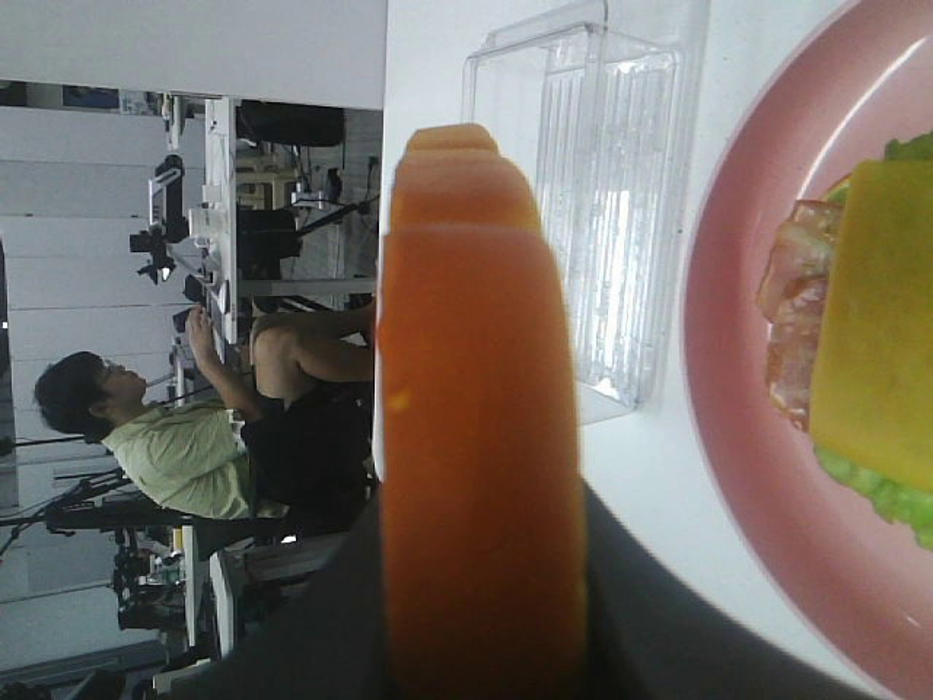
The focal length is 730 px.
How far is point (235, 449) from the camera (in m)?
2.11
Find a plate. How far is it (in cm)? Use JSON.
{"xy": [853, 91], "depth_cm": 23.6}
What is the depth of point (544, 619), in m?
0.07
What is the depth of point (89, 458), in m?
4.50
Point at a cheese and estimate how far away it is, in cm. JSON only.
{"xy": [872, 372], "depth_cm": 20.5}
